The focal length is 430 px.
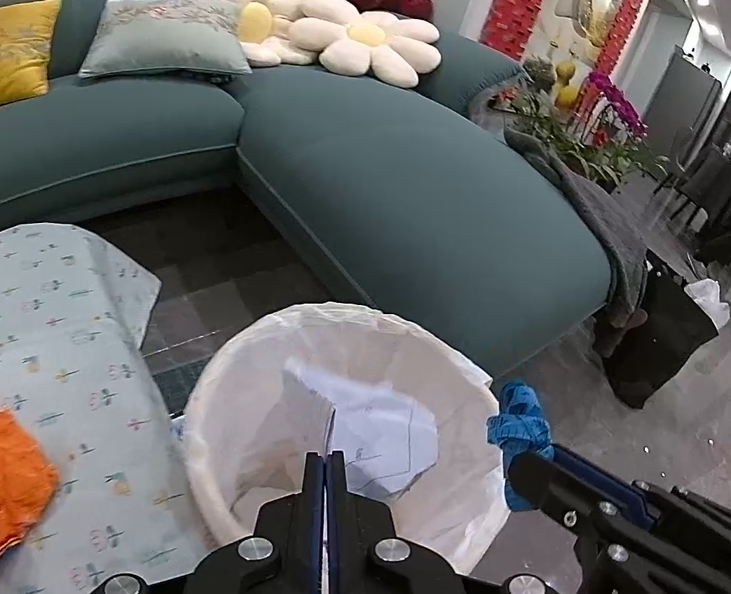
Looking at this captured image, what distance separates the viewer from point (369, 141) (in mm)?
829

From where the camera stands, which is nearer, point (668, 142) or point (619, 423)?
point (619, 423)

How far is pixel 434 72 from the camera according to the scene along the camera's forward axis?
4.304 ft

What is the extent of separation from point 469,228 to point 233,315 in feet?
1.836

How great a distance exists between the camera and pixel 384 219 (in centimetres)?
66.6

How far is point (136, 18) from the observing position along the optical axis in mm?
838

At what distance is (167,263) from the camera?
1017 mm

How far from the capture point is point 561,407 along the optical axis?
3.447 ft

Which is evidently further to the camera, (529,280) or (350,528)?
(529,280)

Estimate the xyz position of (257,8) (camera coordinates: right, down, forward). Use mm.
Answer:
(-323, -970, 1169)

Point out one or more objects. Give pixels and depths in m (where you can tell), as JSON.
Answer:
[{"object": "white-lined trash bin", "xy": [212, 416], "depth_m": 0.271}, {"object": "black bag", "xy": [657, 337], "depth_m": 1.051}, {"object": "teal sectional sofa", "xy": [380, 176], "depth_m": 0.734}, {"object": "crumpled white paper", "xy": [366, 423]}, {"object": "bunched blue measuring tape", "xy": [518, 419], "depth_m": 0.167}]

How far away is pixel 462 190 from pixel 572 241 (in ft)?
0.831

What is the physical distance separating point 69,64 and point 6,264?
3.129 ft

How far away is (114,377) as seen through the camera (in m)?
0.289

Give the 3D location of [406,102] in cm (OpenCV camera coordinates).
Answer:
(12.0, -53.7, 110.5)

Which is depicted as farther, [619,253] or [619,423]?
[619,423]

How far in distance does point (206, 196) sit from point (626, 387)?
4.660 ft

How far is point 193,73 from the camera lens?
0.935 metres
